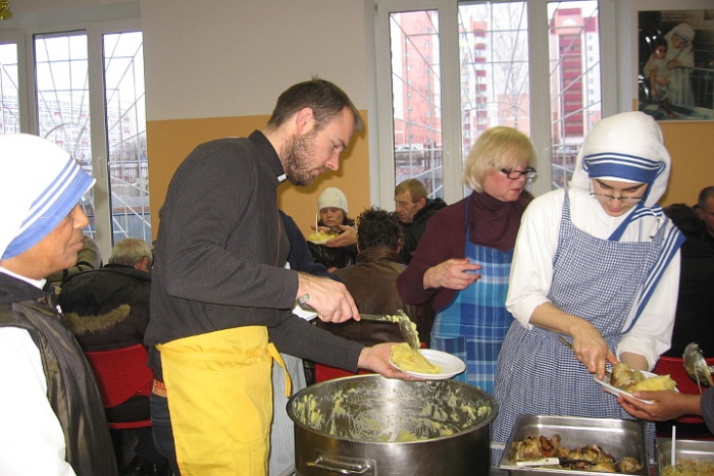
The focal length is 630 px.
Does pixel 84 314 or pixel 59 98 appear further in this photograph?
pixel 59 98

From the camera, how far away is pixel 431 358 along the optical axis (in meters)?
2.01

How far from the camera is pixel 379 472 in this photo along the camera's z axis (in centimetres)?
134

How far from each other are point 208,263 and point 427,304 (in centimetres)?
190

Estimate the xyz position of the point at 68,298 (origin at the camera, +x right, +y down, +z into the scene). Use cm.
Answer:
(-139, 29, 305)

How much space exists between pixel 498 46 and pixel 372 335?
3.84 metres

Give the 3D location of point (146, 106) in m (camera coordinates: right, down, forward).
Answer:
(-1.97, -1.23, 5.92)

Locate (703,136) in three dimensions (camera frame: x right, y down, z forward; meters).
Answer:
(2.87, -0.84, 5.24)

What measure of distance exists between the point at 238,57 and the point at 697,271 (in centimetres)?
430

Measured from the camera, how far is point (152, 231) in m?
6.02

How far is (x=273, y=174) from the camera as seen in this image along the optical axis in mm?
1743

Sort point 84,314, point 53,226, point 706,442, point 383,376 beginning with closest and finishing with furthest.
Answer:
point 53,226 < point 706,442 < point 383,376 < point 84,314

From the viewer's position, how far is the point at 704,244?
9.57ft

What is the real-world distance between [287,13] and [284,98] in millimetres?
4126

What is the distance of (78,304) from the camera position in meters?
3.06

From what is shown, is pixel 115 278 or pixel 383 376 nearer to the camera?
pixel 383 376

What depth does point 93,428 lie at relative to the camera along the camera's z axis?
1308 millimetres

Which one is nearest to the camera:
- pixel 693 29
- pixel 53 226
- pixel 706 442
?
pixel 53 226

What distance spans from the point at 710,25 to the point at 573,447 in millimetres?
4842

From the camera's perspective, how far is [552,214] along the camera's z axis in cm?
195

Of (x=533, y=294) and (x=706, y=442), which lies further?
(x=533, y=294)

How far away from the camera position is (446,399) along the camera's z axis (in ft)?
6.09

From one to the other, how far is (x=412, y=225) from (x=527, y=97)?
1986mm
